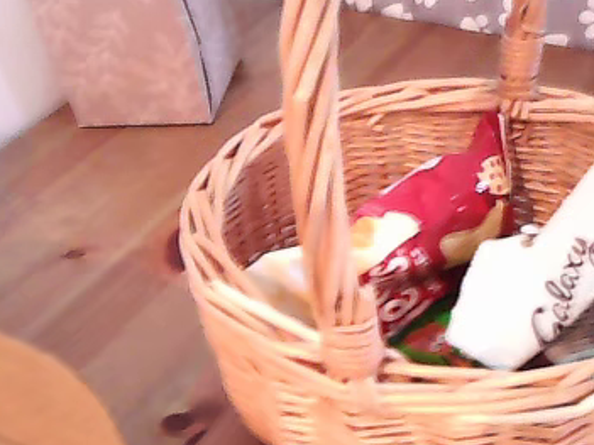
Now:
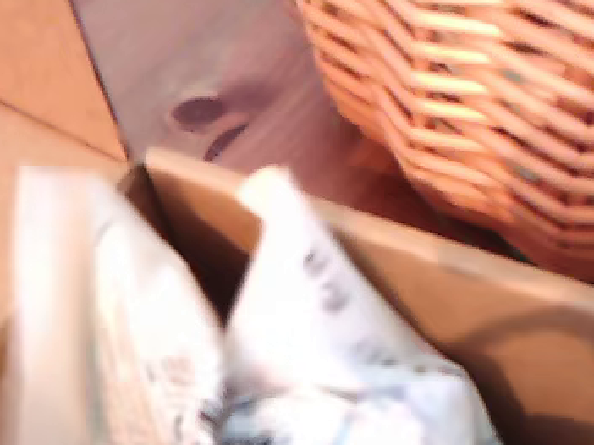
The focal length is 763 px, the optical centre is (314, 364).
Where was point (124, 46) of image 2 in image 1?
[126, 378]
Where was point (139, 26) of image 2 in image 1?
[135, 364]
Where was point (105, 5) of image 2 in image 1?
[113, 350]
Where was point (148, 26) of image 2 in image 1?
[141, 364]
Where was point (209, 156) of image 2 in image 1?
out of view
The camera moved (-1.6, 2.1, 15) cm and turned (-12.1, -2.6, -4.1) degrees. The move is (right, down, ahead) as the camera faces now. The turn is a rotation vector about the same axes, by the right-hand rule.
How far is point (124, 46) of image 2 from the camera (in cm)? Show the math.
In image 1: (126, 378)
Lens distortion: small
With the camera's turn undone = (126, 378) rotated by (12.1, 2.6, 4.1) degrees = (164, 203)
Parallax in y = 203 - 46 = 157 px
Pixels from centre = 203 - 364 = -161 px
Depth = (focal length × move down - pixels from centre × move ahead) / parallax = (763 × 2.1 - (-161) × 15) / 157 = (1602.3 - (-2415)) / 157 = 4017.3 / 157 = 25.6 cm
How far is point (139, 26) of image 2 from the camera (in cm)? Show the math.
In image 1: (135, 364)
Lens distortion: small
With the camera's turn undone = (135, 364) rotated by (12.1, 2.6, 4.1) degrees = (174, 189)
Parallax in y = 189 - 26 = 163 px
Pixels from centre = 189 - 364 = -175 px
Depth = (focal length × move down - pixels from centre × move ahead) / parallax = (763 × 2.1 - (-175) × 15) / 163 = (1602.3 - (-2625)) / 163 = 4227.3 / 163 = 25.9 cm
